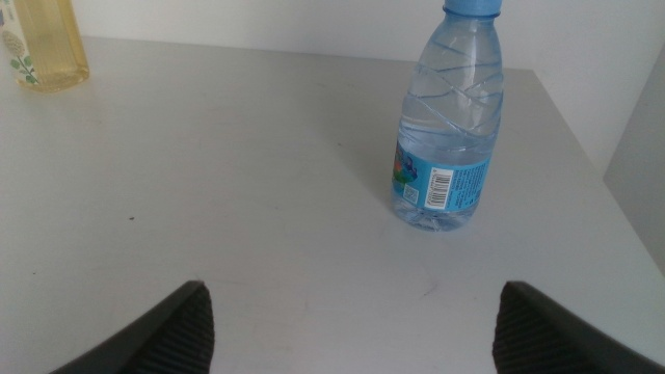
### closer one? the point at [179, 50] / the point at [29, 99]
point at [29, 99]

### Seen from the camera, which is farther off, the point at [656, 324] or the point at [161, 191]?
point at [161, 191]

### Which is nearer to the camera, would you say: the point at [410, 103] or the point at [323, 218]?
point at [410, 103]

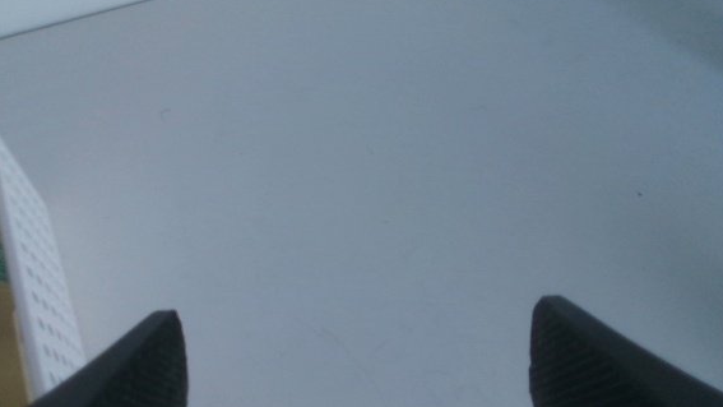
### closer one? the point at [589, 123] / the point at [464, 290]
point at [464, 290]

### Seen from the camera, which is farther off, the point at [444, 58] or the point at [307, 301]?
point at [444, 58]

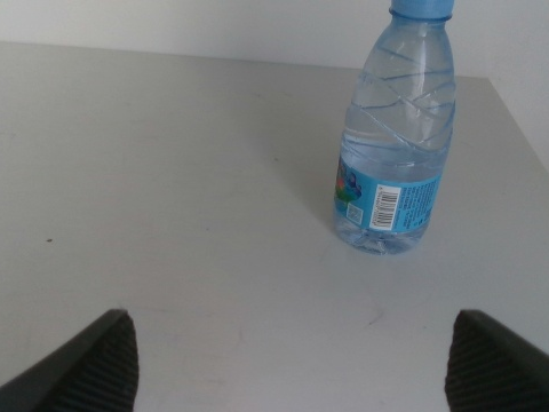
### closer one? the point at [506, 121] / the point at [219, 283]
point at [219, 283]

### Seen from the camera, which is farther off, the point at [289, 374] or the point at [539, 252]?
point at [539, 252]

